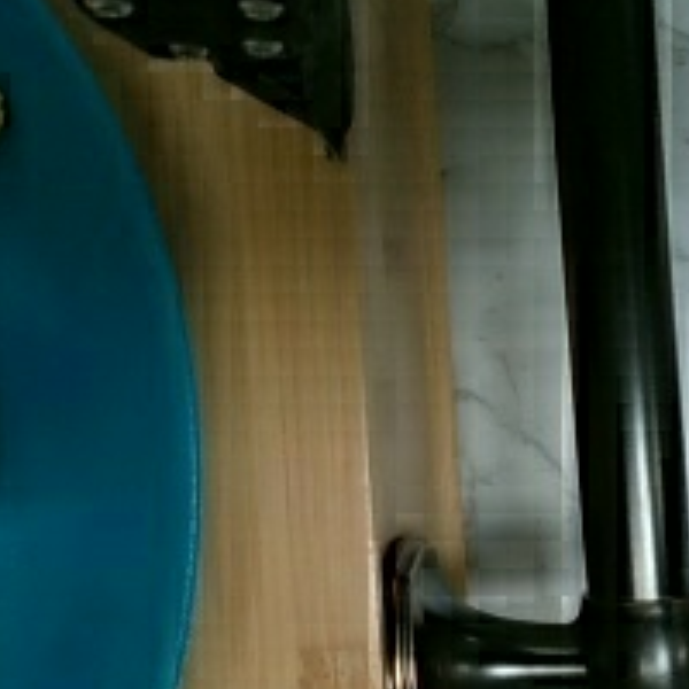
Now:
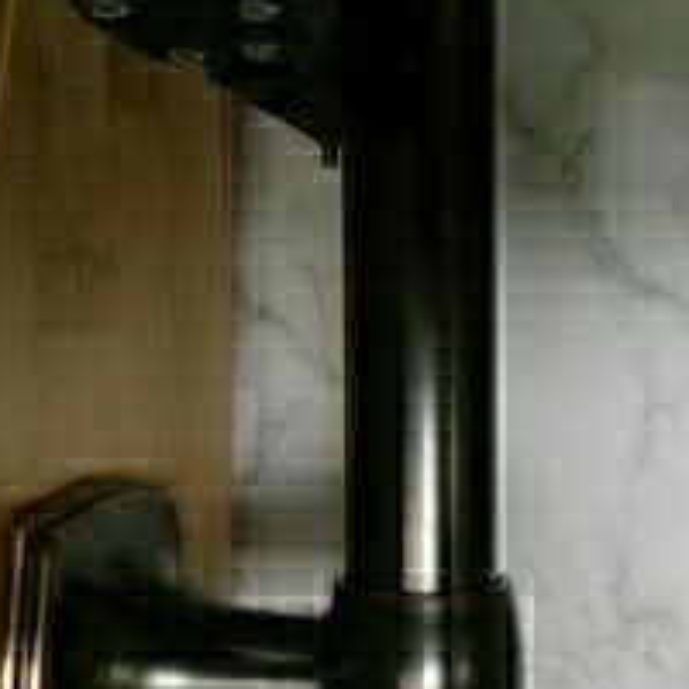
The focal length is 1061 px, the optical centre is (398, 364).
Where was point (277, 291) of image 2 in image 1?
[478, 376]
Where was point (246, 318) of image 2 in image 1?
[457, 398]
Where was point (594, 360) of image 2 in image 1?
out of view
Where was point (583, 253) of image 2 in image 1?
out of view
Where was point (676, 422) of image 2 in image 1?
out of view
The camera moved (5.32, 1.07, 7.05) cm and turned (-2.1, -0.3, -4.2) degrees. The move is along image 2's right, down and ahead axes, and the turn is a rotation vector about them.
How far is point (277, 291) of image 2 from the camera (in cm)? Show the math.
Same point in image 1: (478, 376)
Lens distortion: small
Corrected for the turn = (478, 376) rotated by (2.1, 0.3, 4.2) degrees = (484, 343)
Shift in x = 484 − 277 = 207 px
Pixels from centre = 484 − 398 = 86 px
Depth = (focal length × move right − pixels from centre × move ahead) ÷ shift = (1061 × 5.32 − 86 × 7.05) ÷ 207 = (5644.52 − 606.3) ÷ 207 = 5038.22 ÷ 207 = 24.3 cm
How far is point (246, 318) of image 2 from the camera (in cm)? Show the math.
Same point in image 1: (457, 398)
Lens distortion: small
Corrected for the turn = (457, 398) rotated by (2.1, 0.3, 4.2) degrees = (461, 364)
Shift in x = 461 − 246 = 215 px
Pixels from centre = 461 − 398 = 63 px
Depth = (focal length × move right − pixels from centre × move ahead) ÷ shift = (1061 × 5.32 − 63 × 7.05) ÷ 215 = (5644.52 − 444.15) ÷ 215 = 5200.37 ÷ 215 = 24.2 cm
